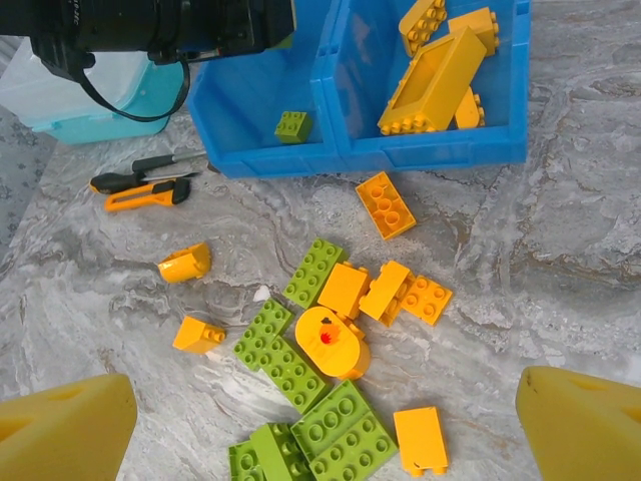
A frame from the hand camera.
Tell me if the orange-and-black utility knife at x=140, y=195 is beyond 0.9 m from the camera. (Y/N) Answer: N
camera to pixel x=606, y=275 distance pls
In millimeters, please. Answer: 279 mm
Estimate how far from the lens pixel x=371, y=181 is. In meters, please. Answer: 0.370 m
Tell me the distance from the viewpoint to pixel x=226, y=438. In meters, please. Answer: 0.351 m
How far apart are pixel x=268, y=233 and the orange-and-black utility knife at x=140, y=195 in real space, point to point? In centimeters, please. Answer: 22.1 cm
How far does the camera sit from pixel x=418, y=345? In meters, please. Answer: 0.314 m
